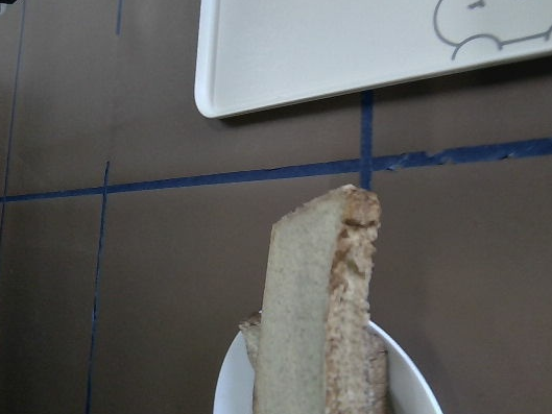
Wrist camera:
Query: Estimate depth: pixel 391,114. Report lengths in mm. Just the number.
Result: 334
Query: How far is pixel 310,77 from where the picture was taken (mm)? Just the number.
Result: 387
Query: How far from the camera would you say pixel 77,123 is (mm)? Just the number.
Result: 710
